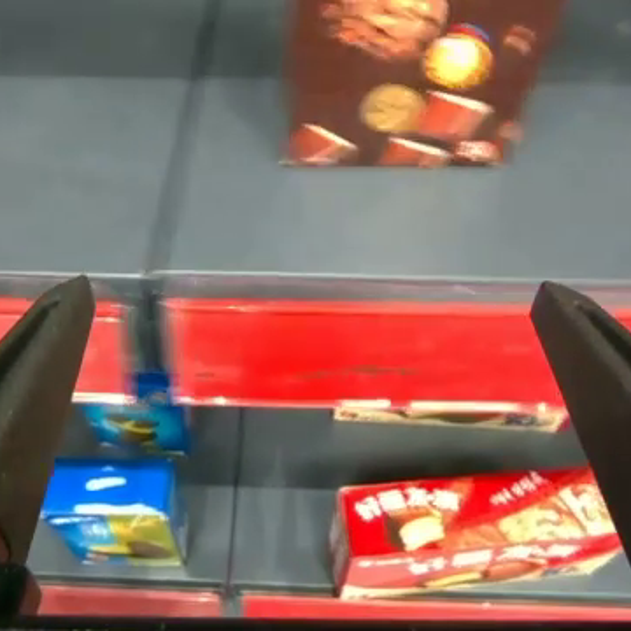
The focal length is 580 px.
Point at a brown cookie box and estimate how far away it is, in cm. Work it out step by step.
Position in the image: (351, 81)
Opposite edges: (288, 83), (533, 83)
Span in pixels = 533 - 288 = 245 px
Actual span ≈ 9.0 cm
Depth = focal length * actual span / span in pixels = 580 * 9.0 / 245 = 21.3 cm
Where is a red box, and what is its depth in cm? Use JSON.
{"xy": [447, 533], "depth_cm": 44.0}
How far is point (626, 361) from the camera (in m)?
0.10
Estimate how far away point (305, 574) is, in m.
0.53
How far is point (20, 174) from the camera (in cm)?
23.9
